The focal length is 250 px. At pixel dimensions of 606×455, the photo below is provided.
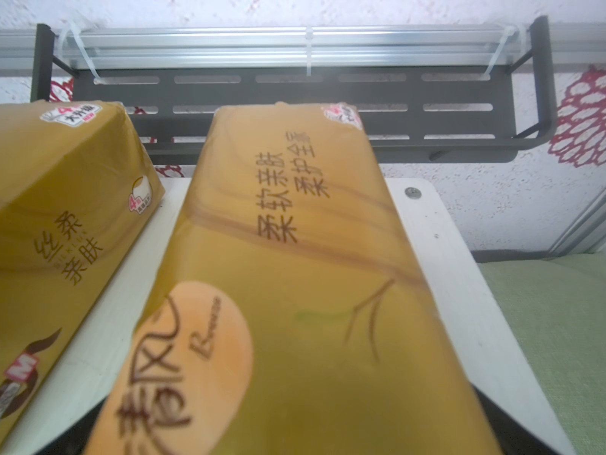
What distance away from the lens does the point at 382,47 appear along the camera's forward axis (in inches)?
10.41

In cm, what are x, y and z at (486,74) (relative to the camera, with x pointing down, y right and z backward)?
(-15.4, 19.7, -27.9)

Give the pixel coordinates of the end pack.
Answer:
[289, 295]

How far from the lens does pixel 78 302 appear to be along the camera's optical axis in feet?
0.414

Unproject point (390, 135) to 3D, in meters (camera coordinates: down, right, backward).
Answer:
(-0.089, 0.090, -0.267)

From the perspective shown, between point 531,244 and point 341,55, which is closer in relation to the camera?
point 341,55

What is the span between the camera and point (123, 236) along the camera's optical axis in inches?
6.08

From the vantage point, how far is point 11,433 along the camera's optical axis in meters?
0.102

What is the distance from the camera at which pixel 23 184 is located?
0.104m

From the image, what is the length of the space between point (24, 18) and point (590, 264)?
2.816 ft

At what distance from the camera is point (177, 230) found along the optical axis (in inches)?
2.89

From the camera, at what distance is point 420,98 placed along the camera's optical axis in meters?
0.273

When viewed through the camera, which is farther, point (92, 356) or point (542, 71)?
point (542, 71)

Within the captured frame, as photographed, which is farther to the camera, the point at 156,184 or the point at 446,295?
the point at 156,184

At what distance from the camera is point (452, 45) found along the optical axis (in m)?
0.266

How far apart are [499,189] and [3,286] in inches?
22.81

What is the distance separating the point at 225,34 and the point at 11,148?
0.211 meters
